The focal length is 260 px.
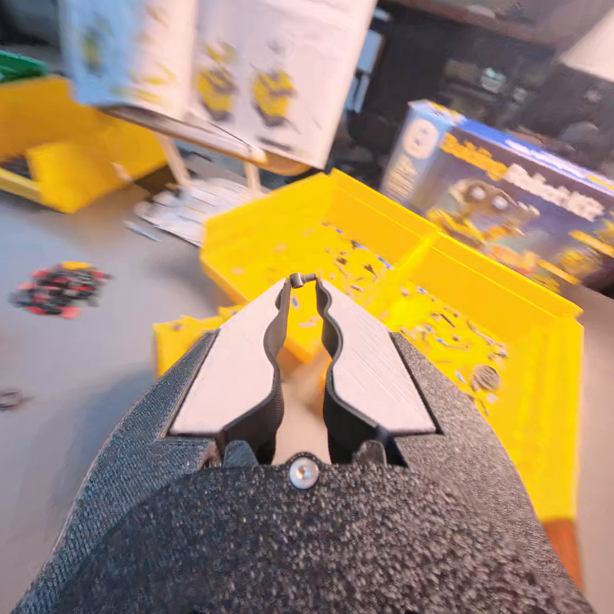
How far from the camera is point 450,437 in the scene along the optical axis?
6.2 cm

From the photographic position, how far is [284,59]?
280 mm

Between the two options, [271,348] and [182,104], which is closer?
[271,348]

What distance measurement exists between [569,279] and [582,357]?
0.116 m

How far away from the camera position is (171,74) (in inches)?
11.69

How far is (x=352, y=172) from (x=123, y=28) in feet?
6.522

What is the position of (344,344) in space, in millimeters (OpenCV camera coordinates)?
(13, 13, 90)

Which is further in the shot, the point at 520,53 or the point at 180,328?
the point at 520,53

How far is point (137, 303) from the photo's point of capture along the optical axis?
1.140 feet

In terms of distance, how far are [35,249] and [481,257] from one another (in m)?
0.647

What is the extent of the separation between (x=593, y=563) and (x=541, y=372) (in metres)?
0.186

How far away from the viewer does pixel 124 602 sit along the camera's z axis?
0.037 meters

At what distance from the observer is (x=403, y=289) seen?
0.446m

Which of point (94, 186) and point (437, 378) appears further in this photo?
point (94, 186)

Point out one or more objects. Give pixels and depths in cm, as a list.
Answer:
- small grey elbow connector (301, 279): 15.1 cm
- yellow parts bin (545, 349): 33.3 cm

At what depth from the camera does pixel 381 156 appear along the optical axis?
1.822 meters

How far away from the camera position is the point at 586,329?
390 mm

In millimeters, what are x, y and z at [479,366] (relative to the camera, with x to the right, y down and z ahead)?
(246, 84, 366)
